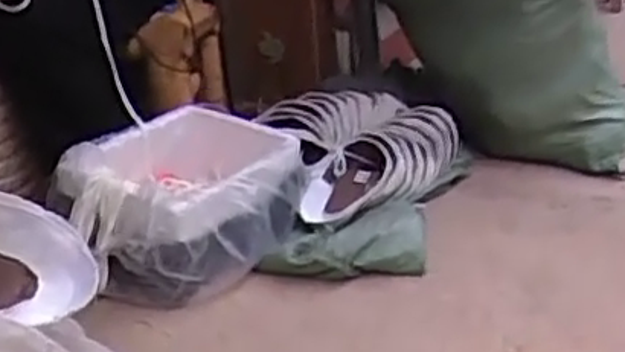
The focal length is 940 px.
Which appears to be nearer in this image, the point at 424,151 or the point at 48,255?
the point at 48,255

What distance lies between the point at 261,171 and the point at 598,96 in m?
0.85

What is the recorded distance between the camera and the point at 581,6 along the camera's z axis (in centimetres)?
185.0

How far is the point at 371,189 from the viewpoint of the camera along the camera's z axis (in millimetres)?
1670

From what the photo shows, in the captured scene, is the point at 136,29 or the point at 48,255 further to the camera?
the point at 136,29

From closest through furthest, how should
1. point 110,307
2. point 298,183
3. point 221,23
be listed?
point 110,307 → point 298,183 → point 221,23

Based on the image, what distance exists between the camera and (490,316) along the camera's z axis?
4.692 ft

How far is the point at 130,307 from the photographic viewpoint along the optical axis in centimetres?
138.2

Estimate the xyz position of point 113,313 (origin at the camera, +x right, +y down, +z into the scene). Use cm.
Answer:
(-28.9, 19.9, 136.5)

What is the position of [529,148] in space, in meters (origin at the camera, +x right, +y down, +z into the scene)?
(0.446, -0.056, 1.922)

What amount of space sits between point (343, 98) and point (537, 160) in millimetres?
421

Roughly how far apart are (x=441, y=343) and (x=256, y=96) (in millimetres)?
1017

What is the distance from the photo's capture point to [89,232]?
1356mm

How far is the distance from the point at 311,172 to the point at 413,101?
0.33m

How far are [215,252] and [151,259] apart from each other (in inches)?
4.33

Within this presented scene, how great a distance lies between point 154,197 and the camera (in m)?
1.34

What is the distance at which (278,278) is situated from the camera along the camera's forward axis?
145.7 cm

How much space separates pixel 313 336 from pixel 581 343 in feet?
1.27

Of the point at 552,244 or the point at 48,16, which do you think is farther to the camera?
the point at 552,244

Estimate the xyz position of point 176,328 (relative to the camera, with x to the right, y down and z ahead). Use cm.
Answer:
(-19.8, 22.1, 136.3)

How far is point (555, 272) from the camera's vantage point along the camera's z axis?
1.57 meters

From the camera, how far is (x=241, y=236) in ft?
4.70

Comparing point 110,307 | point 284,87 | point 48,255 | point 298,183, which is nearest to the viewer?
point 48,255
